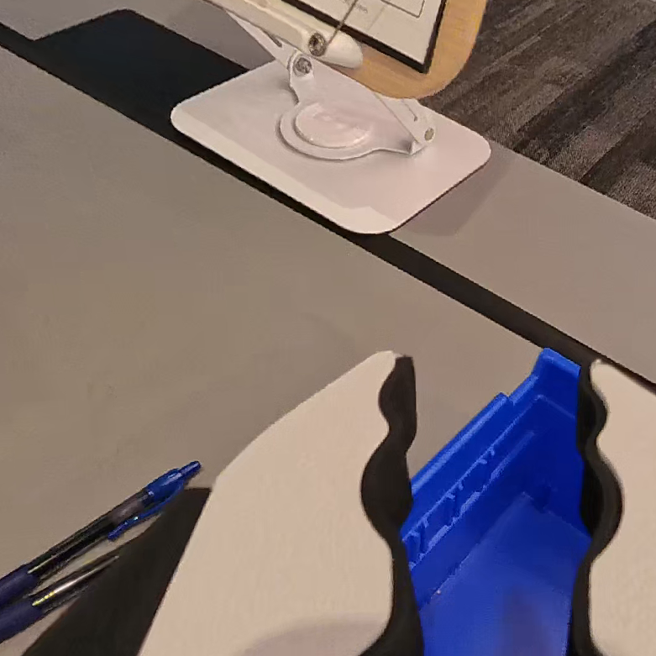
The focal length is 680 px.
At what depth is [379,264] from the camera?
494 millimetres

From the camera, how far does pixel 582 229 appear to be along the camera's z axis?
0.510m

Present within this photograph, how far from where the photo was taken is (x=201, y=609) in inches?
3.00

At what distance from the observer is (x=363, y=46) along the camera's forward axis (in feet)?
1.356

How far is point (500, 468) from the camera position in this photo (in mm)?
309

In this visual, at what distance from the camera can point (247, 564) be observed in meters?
0.082
